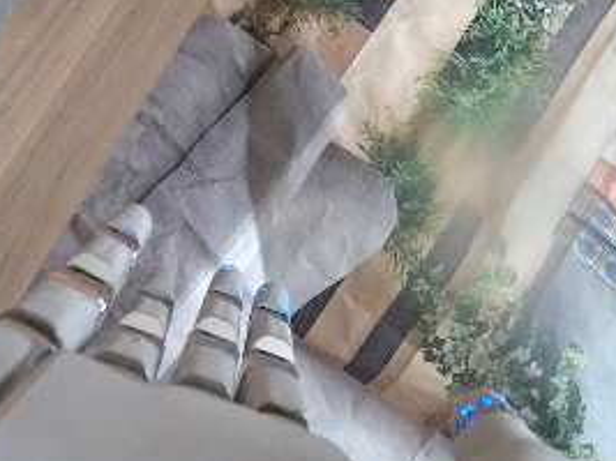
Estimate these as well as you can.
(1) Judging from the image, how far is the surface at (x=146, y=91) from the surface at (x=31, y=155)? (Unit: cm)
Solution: Approximately 17.7 cm.
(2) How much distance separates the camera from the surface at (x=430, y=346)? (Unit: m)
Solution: Approximately 0.510 m.
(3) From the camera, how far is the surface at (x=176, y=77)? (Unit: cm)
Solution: Approximately 50.6 cm.
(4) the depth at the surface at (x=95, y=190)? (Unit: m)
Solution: Approximately 0.465 m.
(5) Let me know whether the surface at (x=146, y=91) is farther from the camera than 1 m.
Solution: No.
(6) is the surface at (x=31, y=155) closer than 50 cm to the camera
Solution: Yes.
